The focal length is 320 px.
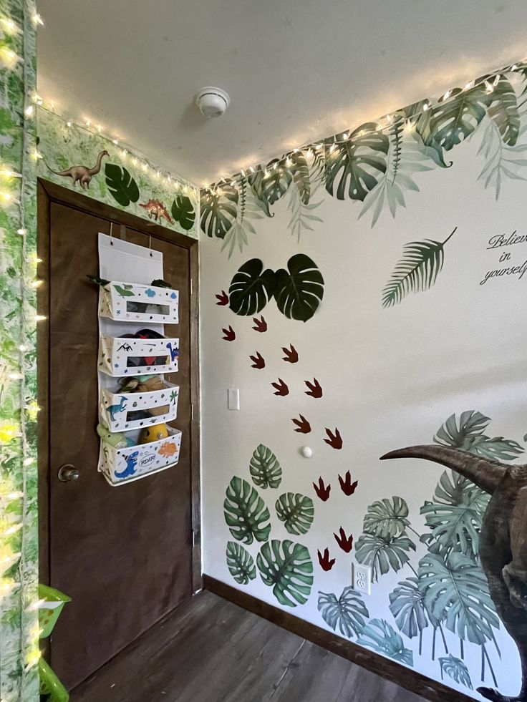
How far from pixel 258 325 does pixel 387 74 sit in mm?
1157

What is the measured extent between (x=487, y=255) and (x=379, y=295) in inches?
16.1

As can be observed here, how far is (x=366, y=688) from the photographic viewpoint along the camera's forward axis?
4.50 ft

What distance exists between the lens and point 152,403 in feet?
5.17

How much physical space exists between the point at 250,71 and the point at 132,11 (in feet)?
1.33

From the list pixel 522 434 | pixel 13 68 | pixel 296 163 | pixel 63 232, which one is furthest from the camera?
pixel 296 163

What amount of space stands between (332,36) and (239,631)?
102 inches

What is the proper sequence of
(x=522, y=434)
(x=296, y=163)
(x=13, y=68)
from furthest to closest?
(x=296, y=163), (x=522, y=434), (x=13, y=68)

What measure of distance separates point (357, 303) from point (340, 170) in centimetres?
63

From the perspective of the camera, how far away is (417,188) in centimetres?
134

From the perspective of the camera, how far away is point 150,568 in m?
1.69

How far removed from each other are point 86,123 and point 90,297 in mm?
768

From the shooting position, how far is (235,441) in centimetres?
185

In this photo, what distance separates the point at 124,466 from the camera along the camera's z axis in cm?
148

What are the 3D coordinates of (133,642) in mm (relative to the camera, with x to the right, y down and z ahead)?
(-645, 1446, 1604)

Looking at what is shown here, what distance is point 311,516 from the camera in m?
1.60

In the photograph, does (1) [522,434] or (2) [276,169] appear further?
(2) [276,169]

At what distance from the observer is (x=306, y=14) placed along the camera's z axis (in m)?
1.00

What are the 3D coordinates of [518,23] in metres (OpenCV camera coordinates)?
(0.81, -1.04, 1.02)

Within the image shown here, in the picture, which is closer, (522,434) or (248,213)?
(522,434)

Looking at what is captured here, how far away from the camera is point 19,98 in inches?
28.8

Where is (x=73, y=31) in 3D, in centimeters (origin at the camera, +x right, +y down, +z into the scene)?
(-61, -102, 104)
